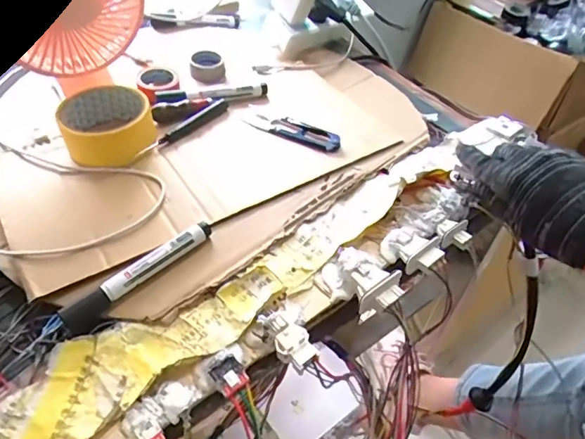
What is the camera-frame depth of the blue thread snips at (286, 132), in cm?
51.3
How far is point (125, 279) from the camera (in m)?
0.367
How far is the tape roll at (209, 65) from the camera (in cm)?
59.6
